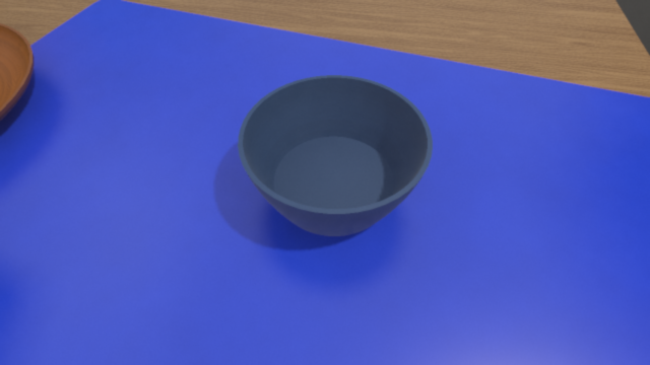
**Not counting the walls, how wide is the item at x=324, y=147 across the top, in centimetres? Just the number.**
11.3

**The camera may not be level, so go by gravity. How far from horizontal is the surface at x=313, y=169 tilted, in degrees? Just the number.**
0

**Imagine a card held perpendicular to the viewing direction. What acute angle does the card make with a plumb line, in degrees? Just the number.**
52

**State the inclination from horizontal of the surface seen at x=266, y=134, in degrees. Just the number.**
73

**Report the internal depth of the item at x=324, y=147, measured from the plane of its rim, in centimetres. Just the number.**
4.5

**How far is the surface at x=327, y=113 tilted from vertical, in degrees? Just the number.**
19

